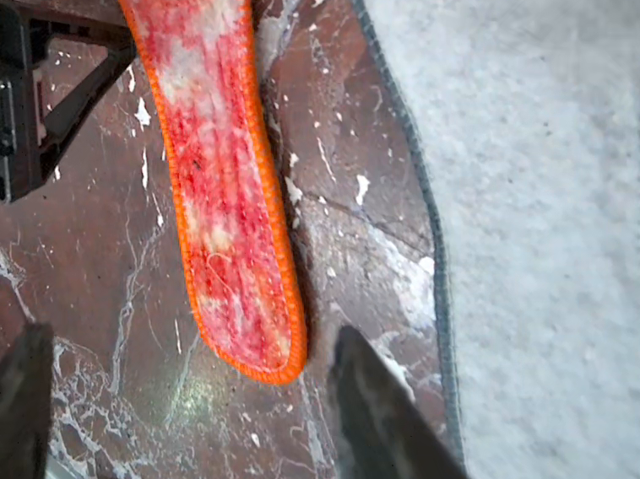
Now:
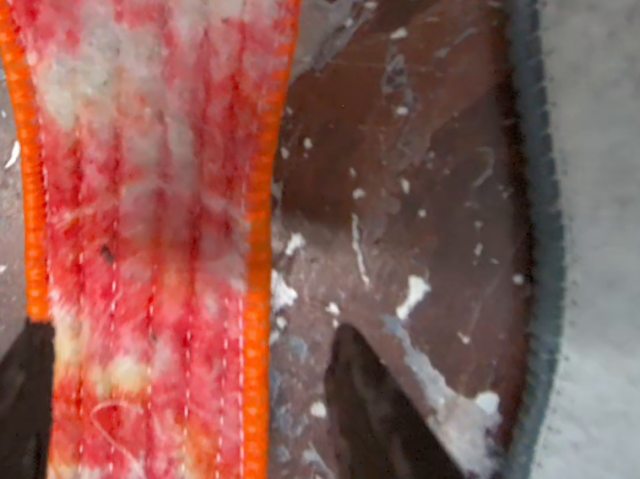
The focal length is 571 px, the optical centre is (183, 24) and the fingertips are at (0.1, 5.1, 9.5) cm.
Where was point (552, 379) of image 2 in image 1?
[439, 234]
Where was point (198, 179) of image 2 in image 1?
[228, 120]
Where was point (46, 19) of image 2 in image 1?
[158, 52]
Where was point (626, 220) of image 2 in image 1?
[445, 116]
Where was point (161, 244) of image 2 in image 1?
[220, 159]
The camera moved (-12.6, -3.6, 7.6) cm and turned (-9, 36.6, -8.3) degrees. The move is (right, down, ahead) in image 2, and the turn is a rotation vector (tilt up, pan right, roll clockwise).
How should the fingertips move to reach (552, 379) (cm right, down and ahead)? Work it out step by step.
Match in image 1: (439, 234)
Lens distortion: small
Without the rotation = (439, 234) rotated by (9, -36.6, 8.3) degrees = (31, 132)
Disparity in x = 31 − 552 = -521 px
Pixels from centre = 31 − 183 = -152 px
Depth = (focal length × move right − pixels from centre × move ahead) / disparity = (571 × (-12.6) − (-152) × 7.6) / (-521) = (-7194.6 − (-1155.2)) / (-521) = -6039.4 / (-521) = 11.6 cm
Right of the camera ≈ 7.5 cm
Down from the camera ≈ 6.8 cm
From the fingertips = (right, down, depth) − fingertips = (7.5, 6.8, 11.6) − (0.1, 5.1, 9.5) = (7.4, 1.7, 2.1) cm
Would closing now pinch that exact spot? no
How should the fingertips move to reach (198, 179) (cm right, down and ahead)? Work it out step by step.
Match in image 1: (228, 120)
Lens distortion: small
Without the rotation = (228, 120) rotated by (9, -36.6, 8.3) degrees = (-183, 11)
Disparity in x = -183 − 198 = -381 px
Pixels from centre = -183 − 183 = -366 px
Depth = (focal length × move right − pixels from centre × move ahead) / disparity = (571 × (-12.6) − (-366) × 7.6) / (-381) = (-7194.6 − (-2781.6)) / (-381) = -4413 / (-381) = 11.6 cm
Right of the camera ≈ 0.3 cm
Down from the camera ≈ 2.9 cm
From the fingertips = (right, down, depth) − fingertips = (0.3, 2.9, 11.6) − (0.1, 5.1, 9.5) = (0.2, -2.2, 2.1) cm
Would closing now pinch that exact spot? no
